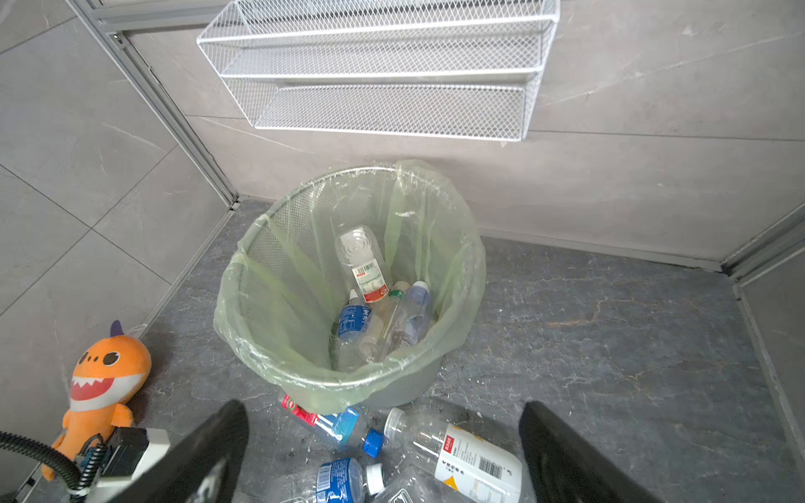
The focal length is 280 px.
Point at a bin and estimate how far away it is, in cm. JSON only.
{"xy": [270, 304], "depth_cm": 33.8}
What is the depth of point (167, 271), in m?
0.703
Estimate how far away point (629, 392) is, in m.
0.437
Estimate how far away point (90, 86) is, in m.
0.534
